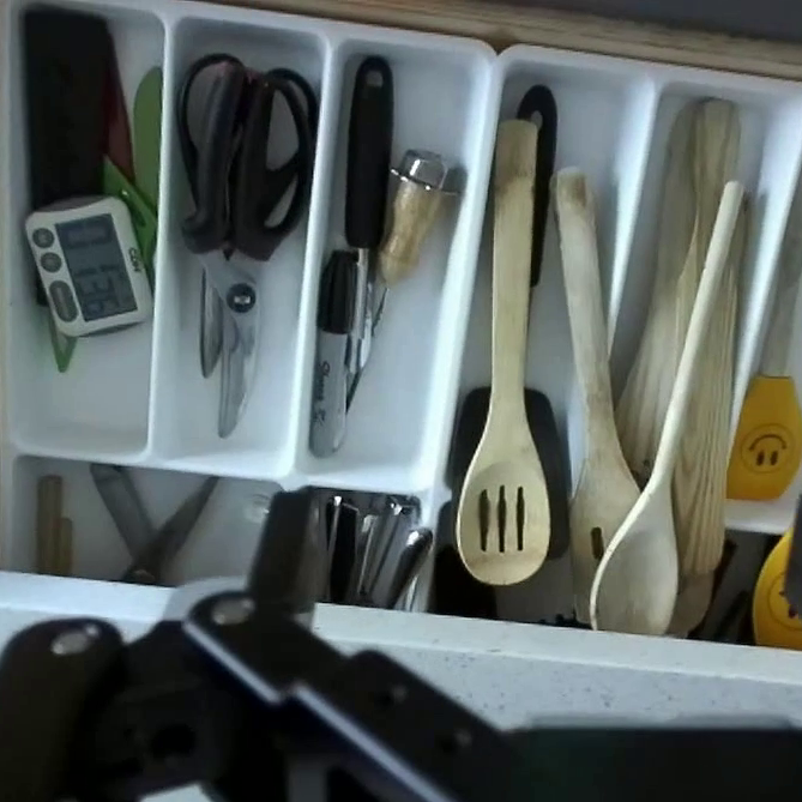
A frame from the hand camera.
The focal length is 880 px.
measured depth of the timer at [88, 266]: 552 millimetres
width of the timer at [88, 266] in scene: 63 millimetres
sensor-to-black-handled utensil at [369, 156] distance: 527 millimetres
